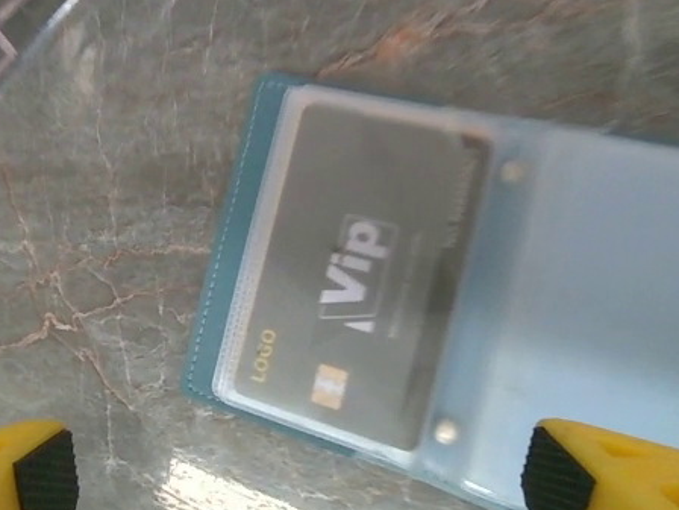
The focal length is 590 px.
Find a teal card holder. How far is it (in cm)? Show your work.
Location: (519, 319)
Opposite edges: (467, 498), (534, 121)
Span in pixels = sqrt((534 - 467)**2 + (498 - 121)**2) = 383 px
True span ~ 10.2 cm
Distance from the camera = focal length * true span / span in pixels = 590 * 10.2 / 383 = 15.7 cm
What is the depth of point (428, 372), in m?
0.158
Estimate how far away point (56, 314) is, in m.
0.209
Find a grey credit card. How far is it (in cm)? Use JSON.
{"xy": [367, 273], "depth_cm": 16.4}
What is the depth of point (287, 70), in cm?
18.8
